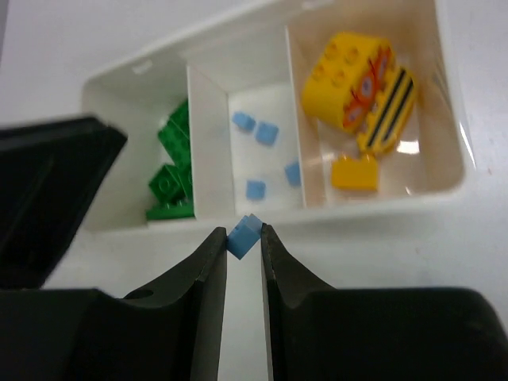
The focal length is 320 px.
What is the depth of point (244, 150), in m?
0.297
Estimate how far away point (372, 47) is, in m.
0.194
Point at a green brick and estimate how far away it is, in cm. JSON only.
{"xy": [164, 184], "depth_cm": 31.0}
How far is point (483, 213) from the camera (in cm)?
21.5
